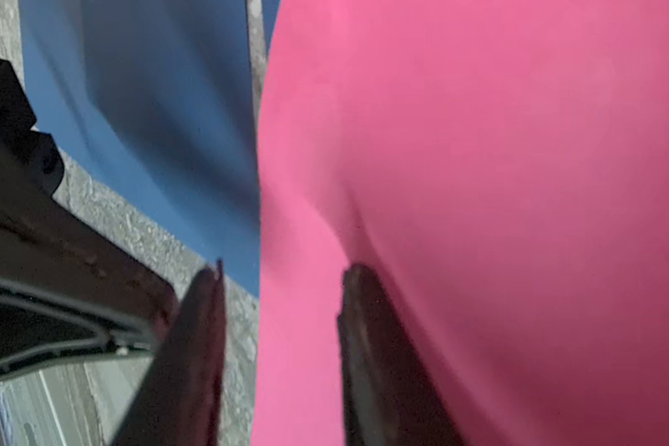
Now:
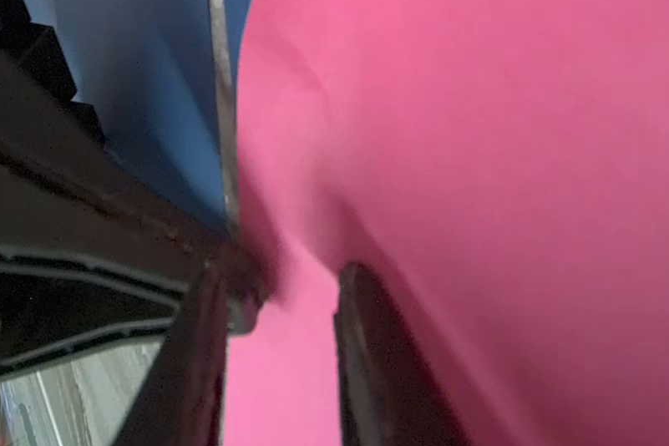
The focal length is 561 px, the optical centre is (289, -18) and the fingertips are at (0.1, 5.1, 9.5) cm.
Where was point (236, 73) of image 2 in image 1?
[265, 77]
